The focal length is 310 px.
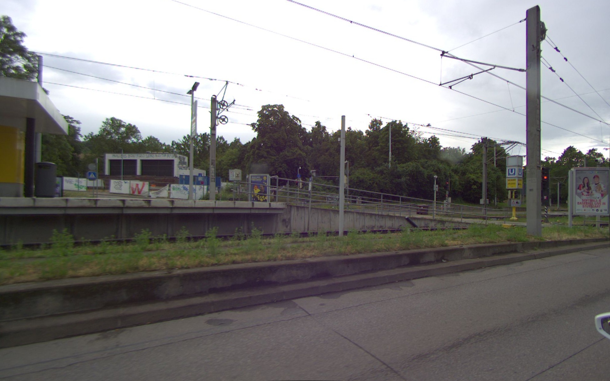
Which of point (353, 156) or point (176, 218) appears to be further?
point (353, 156)

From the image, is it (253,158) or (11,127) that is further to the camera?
(253,158)

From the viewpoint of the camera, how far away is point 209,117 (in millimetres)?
19514

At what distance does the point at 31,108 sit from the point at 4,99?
82 centimetres

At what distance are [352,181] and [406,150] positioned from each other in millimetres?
17748

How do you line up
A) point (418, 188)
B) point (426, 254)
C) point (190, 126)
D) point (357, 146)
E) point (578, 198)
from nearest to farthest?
point (426, 254) < point (190, 126) < point (578, 198) < point (418, 188) < point (357, 146)

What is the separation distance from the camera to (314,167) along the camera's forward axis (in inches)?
2142

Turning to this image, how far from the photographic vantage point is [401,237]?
270 inches

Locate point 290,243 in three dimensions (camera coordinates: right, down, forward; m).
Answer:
(-0.31, 0.92, 5.87)

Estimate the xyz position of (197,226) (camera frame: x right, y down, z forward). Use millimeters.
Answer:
(-3478, 1017, 9885)

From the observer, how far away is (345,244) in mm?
6135

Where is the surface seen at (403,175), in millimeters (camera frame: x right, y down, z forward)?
(11913, -2027, 38616)

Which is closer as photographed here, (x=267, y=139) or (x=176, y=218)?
(x=176, y=218)

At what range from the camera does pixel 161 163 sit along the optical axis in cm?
6563

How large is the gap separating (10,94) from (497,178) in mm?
59887

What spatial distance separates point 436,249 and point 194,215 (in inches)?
277

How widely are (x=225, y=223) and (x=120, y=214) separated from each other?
2.99 metres

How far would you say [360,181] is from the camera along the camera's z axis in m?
38.3

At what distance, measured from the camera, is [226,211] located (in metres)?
10.3

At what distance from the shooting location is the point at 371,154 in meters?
58.0

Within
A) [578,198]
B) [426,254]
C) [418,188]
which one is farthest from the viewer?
[418,188]

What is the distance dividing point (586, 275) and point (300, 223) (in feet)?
26.5

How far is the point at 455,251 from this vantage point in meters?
7.12
